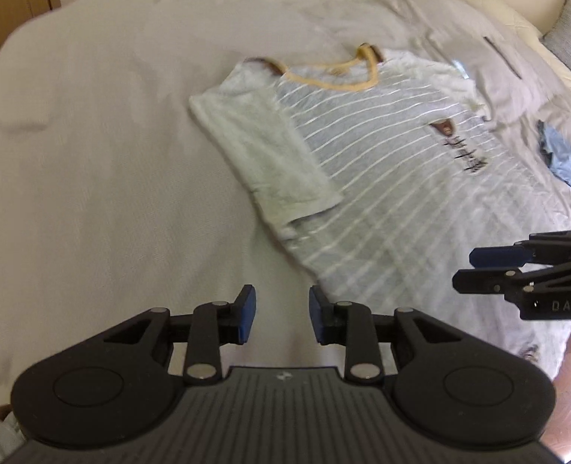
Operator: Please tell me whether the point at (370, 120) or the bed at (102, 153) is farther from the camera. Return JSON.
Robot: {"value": "point at (370, 120)"}
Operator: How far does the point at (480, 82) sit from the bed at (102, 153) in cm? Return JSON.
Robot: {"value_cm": 77.8}
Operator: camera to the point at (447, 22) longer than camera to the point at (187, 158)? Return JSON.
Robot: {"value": true}
